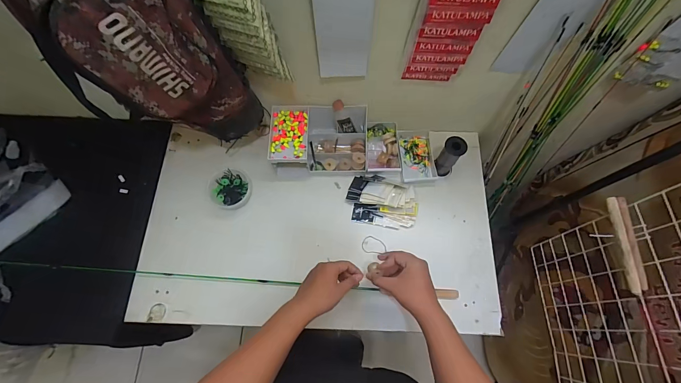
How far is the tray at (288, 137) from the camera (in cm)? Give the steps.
Edge pixels: (288, 106), (288, 162)
Physical size ≈ 13.4 cm
Size in pixels = 162 - 106 = 56 px
Focal length ≈ 310 px
Distance from the camera = focal length × physical size / size in pixels = 310 × 13.4 / 56 = 74.2 cm
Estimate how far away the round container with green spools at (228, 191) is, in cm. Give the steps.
Edge pixels: (209, 188), (251, 188)
Physical size ≈ 10.2 cm
Size in pixels = 251 - 209 = 42 px
Distance from the camera = focal length × physical size / size in pixels = 310 × 10.2 / 42 = 75.3 cm
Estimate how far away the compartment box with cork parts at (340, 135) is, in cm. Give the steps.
Edge pixels: (345, 106), (345, 171)
Physical size ≈ 16.3 cm
Size in pixels = 171 - 106 = 65 px
Distance from the camera = focal length × physical size / size in pixels = 310 × 16.3 / 65 = 77.7 cm
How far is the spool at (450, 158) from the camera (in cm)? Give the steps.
Edge pixels: (465, 140), (437, 175)
Physical size ≈ 10.6 cm
Size in pixels = √((465 - 437)² + (175 - 140)²) = 45 px
Distance from the camera = focal length × physical size / size in pixels = 310 × 10.6 / 45 = 73.0 cm
